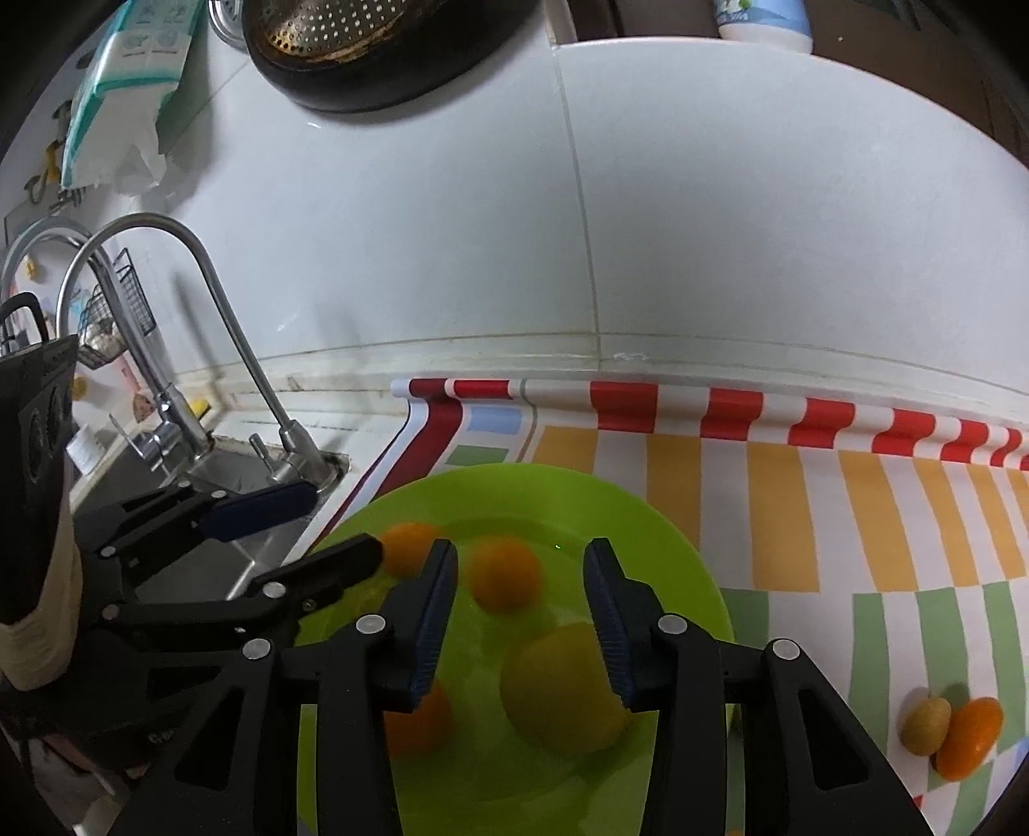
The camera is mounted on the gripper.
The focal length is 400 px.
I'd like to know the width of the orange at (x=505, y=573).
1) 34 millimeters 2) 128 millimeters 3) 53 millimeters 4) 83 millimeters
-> 1
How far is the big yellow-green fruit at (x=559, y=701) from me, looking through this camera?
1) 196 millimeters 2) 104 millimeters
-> 2
